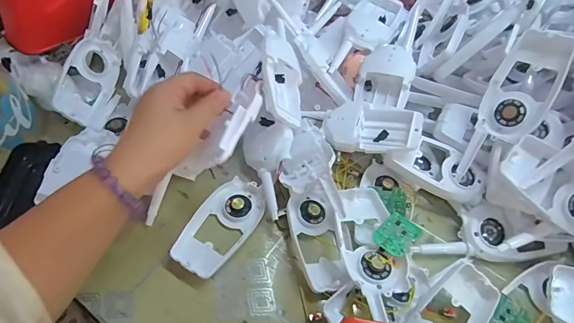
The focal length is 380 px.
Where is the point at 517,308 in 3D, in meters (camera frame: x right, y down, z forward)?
(0.212, 0.135, 0.348)

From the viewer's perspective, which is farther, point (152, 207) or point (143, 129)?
point (152, 207)

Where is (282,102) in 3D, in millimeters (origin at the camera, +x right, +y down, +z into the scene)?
(-5, -68, 435)

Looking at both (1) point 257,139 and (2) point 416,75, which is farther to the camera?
(2) point 416,75

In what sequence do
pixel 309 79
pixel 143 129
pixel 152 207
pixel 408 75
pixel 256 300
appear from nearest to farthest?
pixel 143 129 → pixel 256 300 → pixel 152 207 → pixel 408 75 → pixel 309 79

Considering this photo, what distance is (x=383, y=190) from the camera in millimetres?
415

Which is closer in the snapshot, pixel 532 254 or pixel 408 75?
pixel 532 254

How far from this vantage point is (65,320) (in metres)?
0.632

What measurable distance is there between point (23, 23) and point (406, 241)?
1.704 ft

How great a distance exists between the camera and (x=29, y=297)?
26.9 centimetres

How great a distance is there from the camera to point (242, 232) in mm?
397

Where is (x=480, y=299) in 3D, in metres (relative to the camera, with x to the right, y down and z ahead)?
(0.177, 0.126, 0.344)

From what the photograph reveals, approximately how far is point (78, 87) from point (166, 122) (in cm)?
21.6

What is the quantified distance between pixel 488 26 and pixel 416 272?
276mm

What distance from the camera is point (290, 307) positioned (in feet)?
1.176

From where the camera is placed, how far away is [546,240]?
380 millimetres

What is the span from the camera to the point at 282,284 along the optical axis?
1.216 ft

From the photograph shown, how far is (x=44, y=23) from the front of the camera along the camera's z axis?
48.2 centimetres

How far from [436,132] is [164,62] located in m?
0.331

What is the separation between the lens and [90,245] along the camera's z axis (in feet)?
0.975

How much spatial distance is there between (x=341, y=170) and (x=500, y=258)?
187 mm

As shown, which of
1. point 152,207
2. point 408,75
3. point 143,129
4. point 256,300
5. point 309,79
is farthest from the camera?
point 309,79

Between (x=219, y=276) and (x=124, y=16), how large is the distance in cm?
33.3
